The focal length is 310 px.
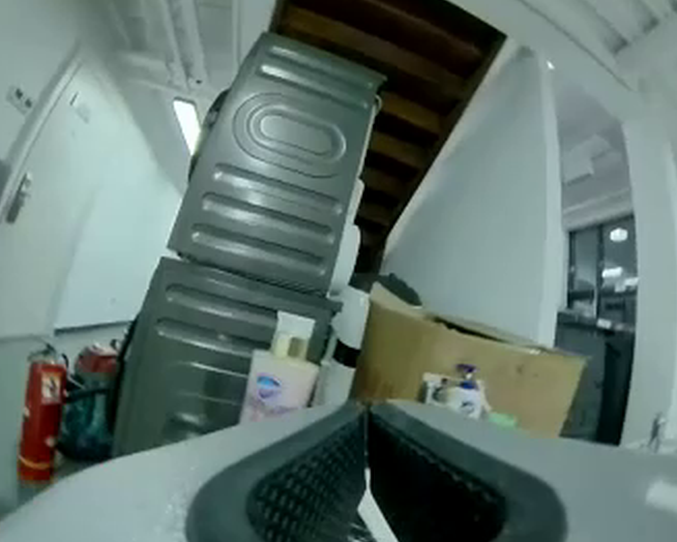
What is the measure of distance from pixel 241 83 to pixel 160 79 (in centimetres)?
201.9

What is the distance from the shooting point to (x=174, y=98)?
239.0cm

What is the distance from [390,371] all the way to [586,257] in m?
6.343

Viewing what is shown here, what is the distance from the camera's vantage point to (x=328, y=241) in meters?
0.923

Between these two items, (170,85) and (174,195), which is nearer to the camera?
(170,85)

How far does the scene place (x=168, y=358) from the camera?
776 millimetres

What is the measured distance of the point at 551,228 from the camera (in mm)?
1135

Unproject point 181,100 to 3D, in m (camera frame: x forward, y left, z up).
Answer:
(2.394, 1.411, 1.479)

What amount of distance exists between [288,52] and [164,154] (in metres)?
3.388

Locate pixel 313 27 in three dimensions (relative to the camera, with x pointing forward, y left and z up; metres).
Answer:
(1.442, 0.157, 1.336)

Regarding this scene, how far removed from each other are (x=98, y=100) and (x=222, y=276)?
232.1 cm

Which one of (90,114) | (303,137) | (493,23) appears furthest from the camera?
(90,114)

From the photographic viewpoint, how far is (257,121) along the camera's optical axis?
88.7cm

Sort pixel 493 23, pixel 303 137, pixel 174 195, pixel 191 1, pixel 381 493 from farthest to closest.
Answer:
pixel 174 195 > pixel 191 1 > pixel 493 23 > pixel 303 137 > pixel 381 493

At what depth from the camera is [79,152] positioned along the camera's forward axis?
1.964 m

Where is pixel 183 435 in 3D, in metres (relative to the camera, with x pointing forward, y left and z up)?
(0.766, 0.423, -0.449)

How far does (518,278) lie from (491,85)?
1330 millimetres

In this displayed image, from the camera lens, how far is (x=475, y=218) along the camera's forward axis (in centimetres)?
164.0

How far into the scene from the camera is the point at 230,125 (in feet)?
2.829

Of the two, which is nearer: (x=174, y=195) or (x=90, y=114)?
(x=90, y=114)

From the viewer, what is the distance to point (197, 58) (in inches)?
75.33

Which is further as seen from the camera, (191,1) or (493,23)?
(191,1)

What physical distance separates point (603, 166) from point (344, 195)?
17.509 feet
